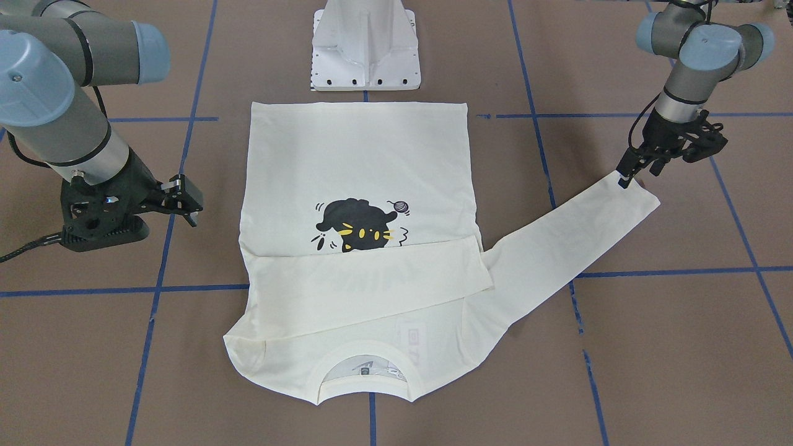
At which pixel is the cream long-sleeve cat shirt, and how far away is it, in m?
(367, 262), 0.841 m
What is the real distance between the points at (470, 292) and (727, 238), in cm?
58.6
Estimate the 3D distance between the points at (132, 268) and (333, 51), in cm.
66.8
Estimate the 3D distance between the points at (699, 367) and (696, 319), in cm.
9.2
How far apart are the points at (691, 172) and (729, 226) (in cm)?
14.1
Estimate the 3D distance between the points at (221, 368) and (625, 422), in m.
0.716
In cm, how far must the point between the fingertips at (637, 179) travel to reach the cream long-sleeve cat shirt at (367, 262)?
61.5
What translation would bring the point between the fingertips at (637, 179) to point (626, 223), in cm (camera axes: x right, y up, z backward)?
-3.3, -9.6, 1.9
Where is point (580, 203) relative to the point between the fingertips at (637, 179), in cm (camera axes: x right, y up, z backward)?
-12.8, -5.2, 0.8
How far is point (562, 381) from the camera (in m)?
0.769
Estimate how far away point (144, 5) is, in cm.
111.8
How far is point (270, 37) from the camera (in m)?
1.087
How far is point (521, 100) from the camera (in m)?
1.046
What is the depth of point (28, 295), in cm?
79.0
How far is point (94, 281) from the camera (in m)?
0.812
